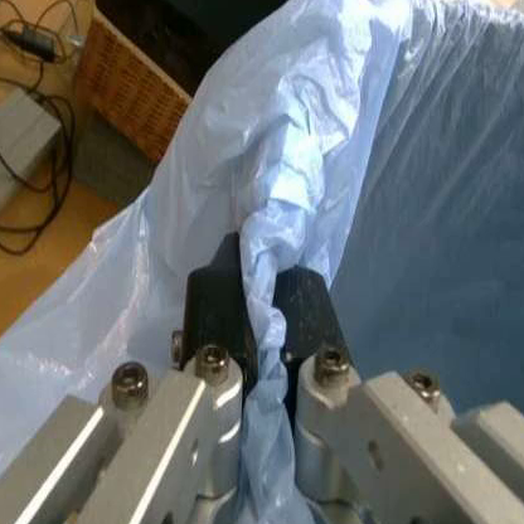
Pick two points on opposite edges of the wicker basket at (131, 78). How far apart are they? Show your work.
Actual size ≈ 16.6 cm
Edge pixels: (100, 112), (150, 59)
Size in the image = √((150 - 100)² + (112 - 59)²) = 73 px
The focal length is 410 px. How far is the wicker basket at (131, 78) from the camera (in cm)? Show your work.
Depth = focal length · actual size / size in the image = 410 · 16.6 / 73 = 93.2 cm
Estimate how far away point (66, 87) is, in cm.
110.3
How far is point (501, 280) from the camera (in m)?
0.20
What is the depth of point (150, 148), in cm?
98.6
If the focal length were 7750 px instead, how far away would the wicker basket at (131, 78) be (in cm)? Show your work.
Depth = focal length · actual size / size in the image = 7750 · 16.6 / 73 = 1762.3 cm
